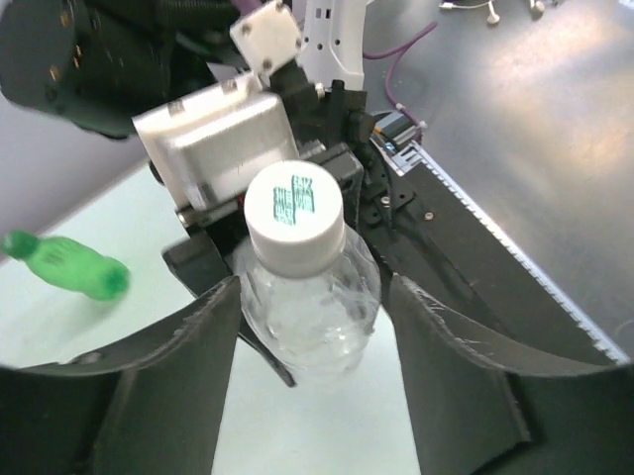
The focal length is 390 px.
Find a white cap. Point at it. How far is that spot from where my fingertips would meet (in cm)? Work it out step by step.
Where the fingertips would meet: at (315, 286), depth: about 14.9 cm
White cap: at (293, 202), depth: about 11.7 cm
Forward = object depth - fingertip depth = 11.7 - 14.9 = -3.2 cm
Right of the fingertips: about -0.6 cm
Down from the fingertips: about -2.9 cm
Straight-line distance = sqrt(forward^2 + right^2 + down^2) = sqrt((-3.2)^2 + (-0.6)^2 + (-2.9)^2) = 4.4 cm
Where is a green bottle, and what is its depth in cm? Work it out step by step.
Position in the image: (66, 264)
Opposite edges: (57, 286), (73, 240)
Span in the image = sqrt((73 - 57)^2 + (286 - 240)^2) = 49 px
Physical span: about 6.1 cm
Distance from the camera = focal length * physical span / span in the image = 390 * 6.1 / 49 = 48.6 cm
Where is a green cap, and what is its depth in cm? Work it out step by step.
Position in the image: (21, 244)
Opposite edges: (13, 256), (25, 231)
Span in the image = sqrt((25 - 13)^2 + (256 - 231)^2) = 28 px
Physical span: about 3.0 cm
Distance from the camera = focal length * physical span / span in the image = 390 * 3.0 / 28 = 41.8 cm
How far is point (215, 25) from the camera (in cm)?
21.5
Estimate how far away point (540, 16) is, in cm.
53.8
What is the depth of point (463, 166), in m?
0.483
